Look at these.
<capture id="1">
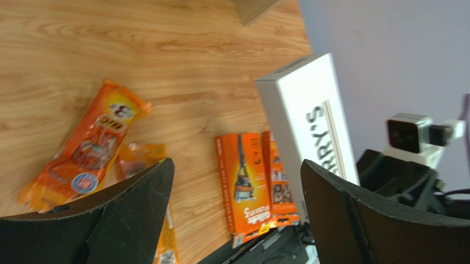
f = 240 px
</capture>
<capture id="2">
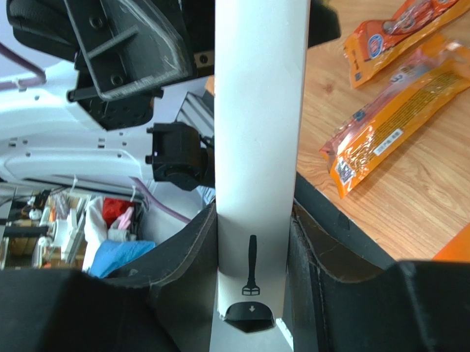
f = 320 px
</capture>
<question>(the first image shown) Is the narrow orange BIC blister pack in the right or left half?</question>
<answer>left</answer>
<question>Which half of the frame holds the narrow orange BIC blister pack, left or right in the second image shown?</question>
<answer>right</answer>
